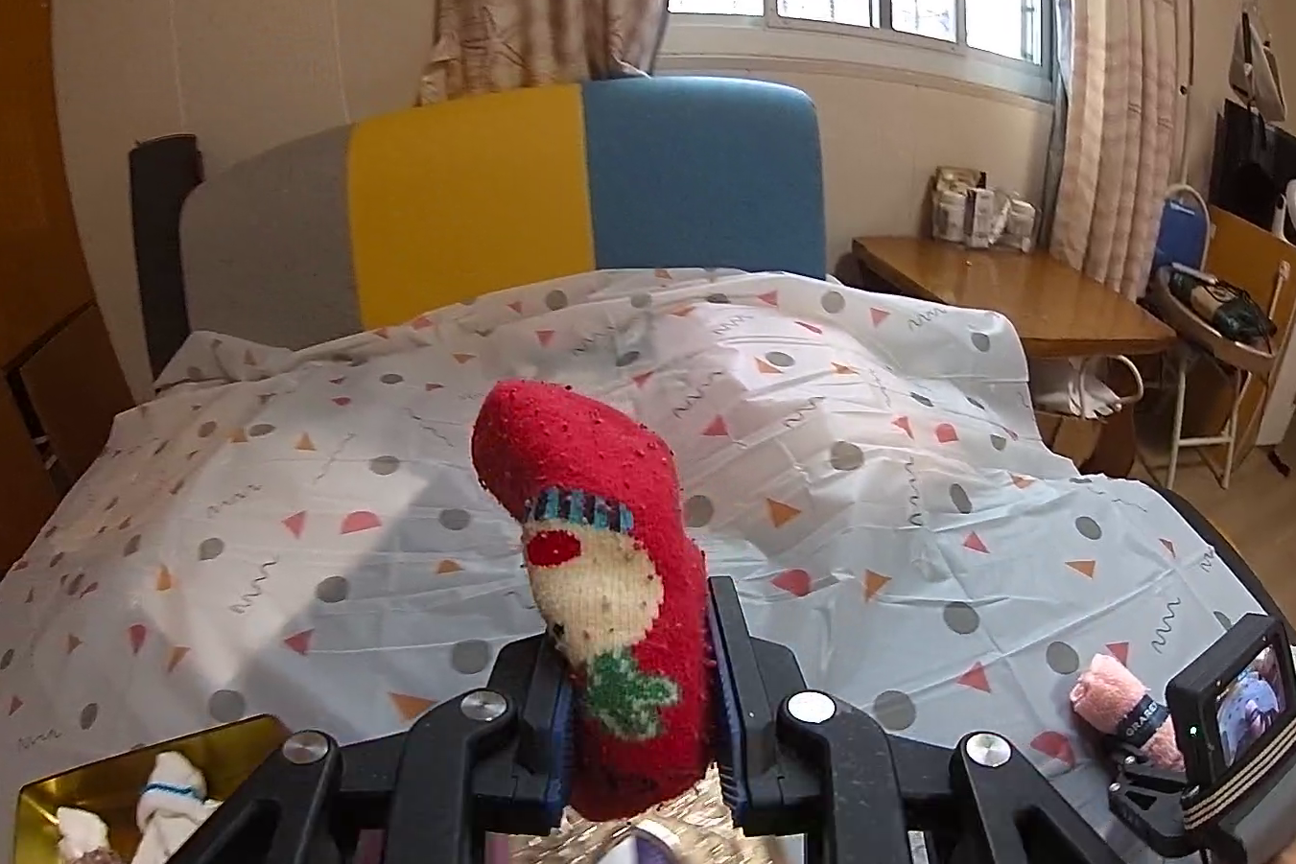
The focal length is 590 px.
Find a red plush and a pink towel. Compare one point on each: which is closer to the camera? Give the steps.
Red plush: at (590, 483), depth ≈ 9.4 cm
Pink towel: at (1113, 699), depth ≈ 27.0 cm
Comparison: 9.4 < 27.0
Closer: red plush
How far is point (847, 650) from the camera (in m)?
0.369
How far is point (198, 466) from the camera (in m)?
0.508
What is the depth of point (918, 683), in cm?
34.4
